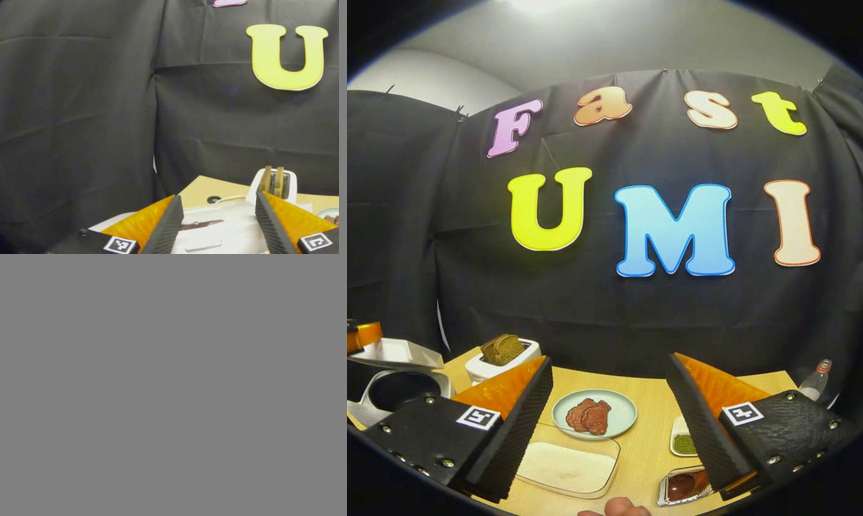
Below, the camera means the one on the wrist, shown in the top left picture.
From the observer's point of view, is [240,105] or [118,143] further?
[118,143]

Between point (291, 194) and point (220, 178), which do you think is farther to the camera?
point (220, 178)

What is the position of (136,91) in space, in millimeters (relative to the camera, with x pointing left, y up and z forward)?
(180, 204, 894)

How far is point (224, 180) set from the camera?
83.6cm

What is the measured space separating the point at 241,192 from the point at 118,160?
60.4 cm

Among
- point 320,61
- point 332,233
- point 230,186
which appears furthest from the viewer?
point 230,186

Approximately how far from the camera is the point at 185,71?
2.854ft

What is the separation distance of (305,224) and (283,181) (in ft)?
1.55

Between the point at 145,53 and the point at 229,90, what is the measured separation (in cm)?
50.9

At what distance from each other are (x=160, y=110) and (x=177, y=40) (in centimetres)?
45.8

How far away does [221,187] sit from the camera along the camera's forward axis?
71.5 cm

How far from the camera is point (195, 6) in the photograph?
78.7 centimetres

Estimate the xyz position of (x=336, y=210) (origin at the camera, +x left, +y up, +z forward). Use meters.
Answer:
(-0.579, -0.381, 0.361)

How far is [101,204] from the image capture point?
0.80 m

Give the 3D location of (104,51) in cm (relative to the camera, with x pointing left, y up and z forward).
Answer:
(32.6, 38.4, 72.4)

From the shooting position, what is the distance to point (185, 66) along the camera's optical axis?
0.87 m

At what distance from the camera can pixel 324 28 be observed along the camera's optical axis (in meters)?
0.42

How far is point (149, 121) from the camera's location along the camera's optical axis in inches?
38.73

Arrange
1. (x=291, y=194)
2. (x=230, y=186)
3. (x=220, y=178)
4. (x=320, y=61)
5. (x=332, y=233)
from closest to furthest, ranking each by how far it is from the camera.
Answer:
(x=332, y=233) < (x=291, y=194) < (x=320, y=61) < (x=230, y=186) < (x=220, y=178)

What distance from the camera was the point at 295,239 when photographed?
0.193 ft

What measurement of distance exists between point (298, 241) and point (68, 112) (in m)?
0.80

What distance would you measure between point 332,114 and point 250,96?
36.8 cm

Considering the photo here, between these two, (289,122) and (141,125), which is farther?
(141,125)
